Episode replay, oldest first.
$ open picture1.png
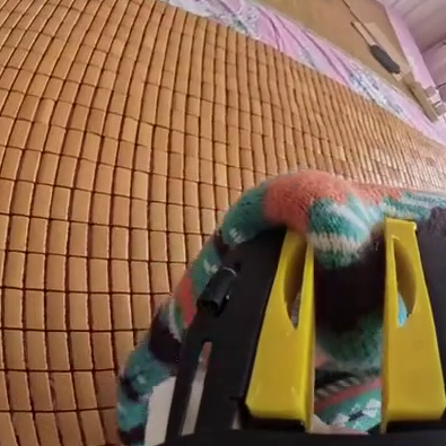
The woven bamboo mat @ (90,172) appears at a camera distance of 36.2 cm.
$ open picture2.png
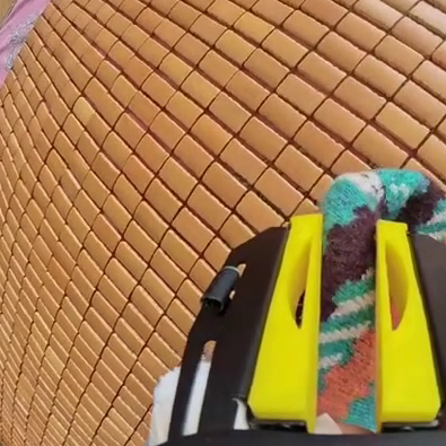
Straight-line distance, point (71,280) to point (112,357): 9.2 cm.
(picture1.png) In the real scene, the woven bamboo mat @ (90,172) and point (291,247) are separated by 32.1 cm, point to point.
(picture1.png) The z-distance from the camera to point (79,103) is 38.2 cm.
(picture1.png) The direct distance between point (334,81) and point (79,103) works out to 58.5 cm.
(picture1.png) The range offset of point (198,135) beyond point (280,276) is 36.4 cm.
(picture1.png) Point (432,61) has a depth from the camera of 143.6 cm.
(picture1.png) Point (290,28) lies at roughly 70.2 cm from the camera.
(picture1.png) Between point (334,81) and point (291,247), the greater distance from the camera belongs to point (334,81).
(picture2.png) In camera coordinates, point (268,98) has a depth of 24.2 cm.
